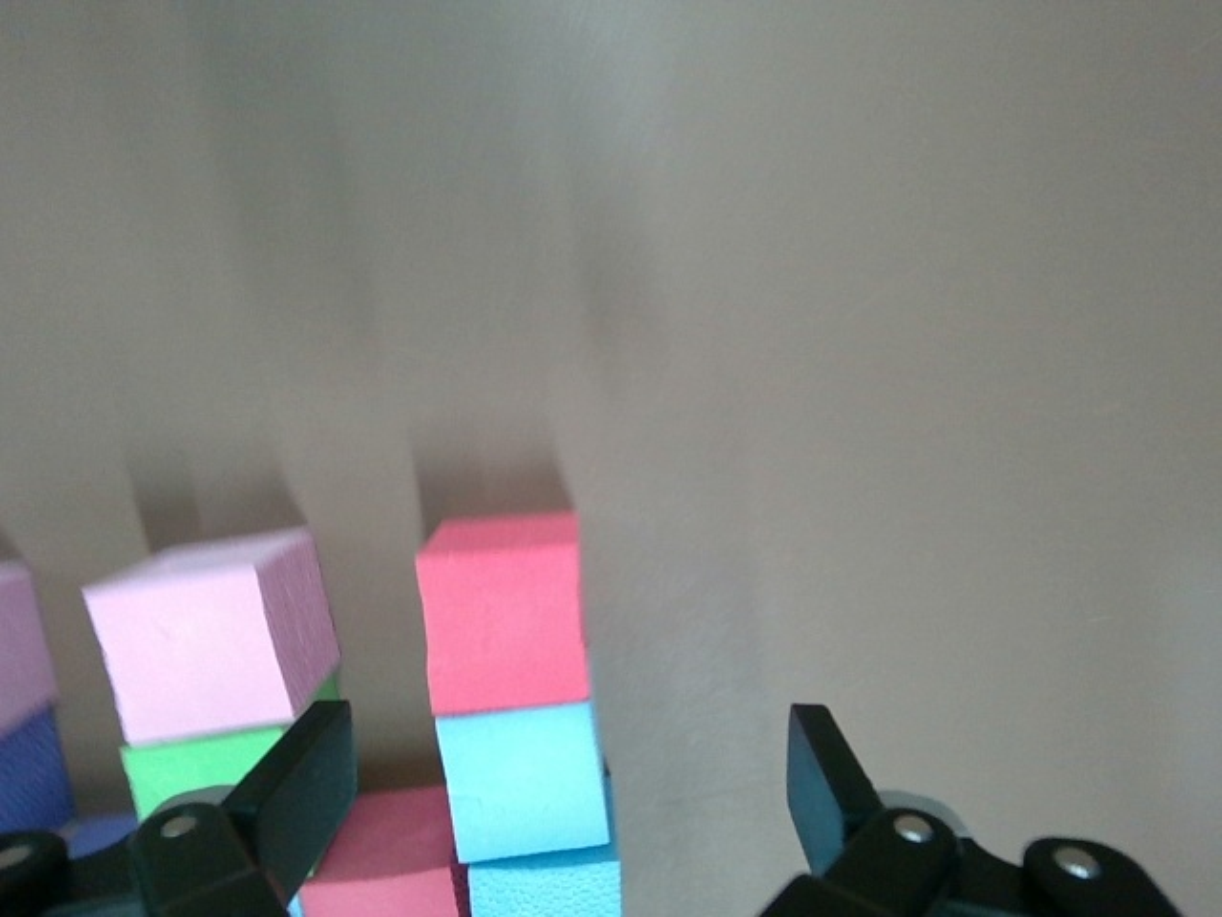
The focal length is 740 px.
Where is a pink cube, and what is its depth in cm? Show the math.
Pixel: (27, 677)
Edges: (28, 570), (28, 717)
Size in pixels = 717 − 570 = 147 px
Real size ≈ 6.2 cm
Distance = focal length × real size / size in pixels = 740 × 6.2 / 147 = 31.2 cm
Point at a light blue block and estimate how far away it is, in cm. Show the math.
Pixel: (524, 768)
Edges: (448, 791), (602, 770)
Size in pixels = √((602 − 448)² + (791 − 770)²) = 155 px
Real size ≈ 5.7 cm
Distance = focal length × real size / size in pixels = 740 × 5.7 / 155 = 27.2 cm
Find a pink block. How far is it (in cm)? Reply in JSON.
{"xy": [214, 631], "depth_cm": 26.8}
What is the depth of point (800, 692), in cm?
34.8
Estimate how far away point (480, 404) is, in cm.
32.2
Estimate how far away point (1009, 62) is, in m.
0.316
